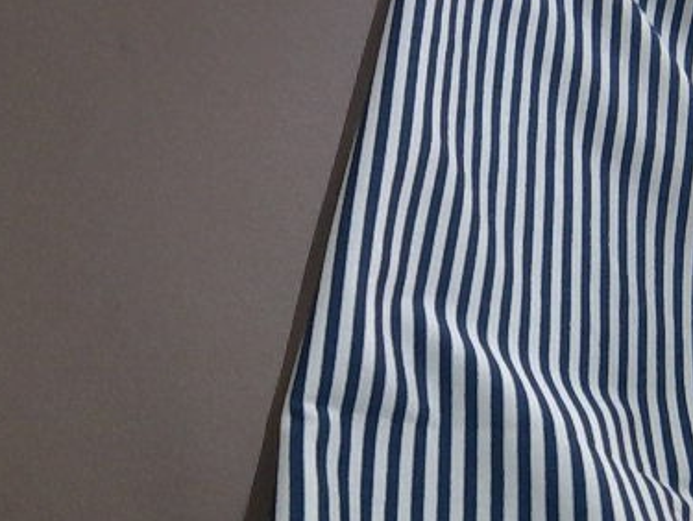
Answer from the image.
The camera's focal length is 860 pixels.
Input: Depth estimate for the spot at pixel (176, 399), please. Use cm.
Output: 19.0 centimeters
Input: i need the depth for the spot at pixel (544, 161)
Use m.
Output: 0.251 meters
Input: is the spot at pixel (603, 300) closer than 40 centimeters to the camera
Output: Yes
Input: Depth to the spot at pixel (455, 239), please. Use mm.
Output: 227 millimeters
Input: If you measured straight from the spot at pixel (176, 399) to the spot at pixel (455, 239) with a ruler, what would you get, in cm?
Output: 8.4 centimeters
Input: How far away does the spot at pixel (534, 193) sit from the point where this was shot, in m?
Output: 0.245 meters
